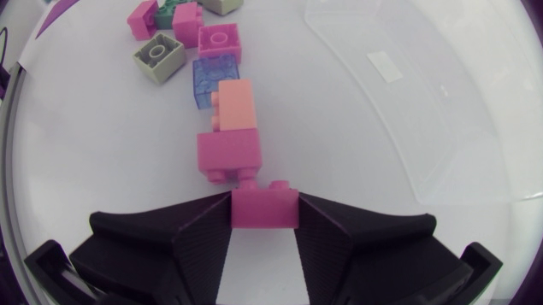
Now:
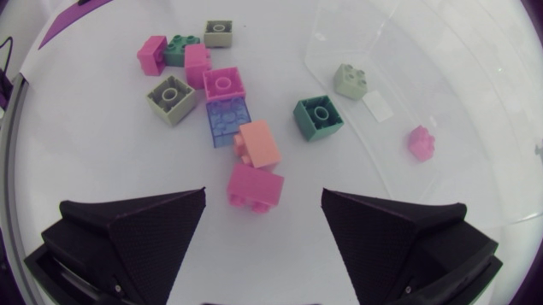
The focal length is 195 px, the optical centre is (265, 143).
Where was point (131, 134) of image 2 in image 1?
[118, 98]
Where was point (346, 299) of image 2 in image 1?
hidden
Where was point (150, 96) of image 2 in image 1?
[136, 55]
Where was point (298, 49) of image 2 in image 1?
[298, 8]
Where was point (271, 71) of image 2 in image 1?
[268, 27]
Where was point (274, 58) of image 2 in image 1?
[271, 16]
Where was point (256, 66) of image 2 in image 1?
[251, 23]
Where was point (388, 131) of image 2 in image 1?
[398, 92]
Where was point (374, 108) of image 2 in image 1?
[382, 68]
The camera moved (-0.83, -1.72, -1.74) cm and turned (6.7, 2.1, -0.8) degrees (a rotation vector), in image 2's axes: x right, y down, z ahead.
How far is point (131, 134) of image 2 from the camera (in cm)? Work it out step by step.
Same point in image 1: (118, 98)
Lens distortion: too large to triangulate
Depth by eye ≈ 14.1 cm
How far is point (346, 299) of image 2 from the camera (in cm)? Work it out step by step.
Same point in image 1: hidden, so can't triangulate
Depth by eye ≈ 11.3 cm
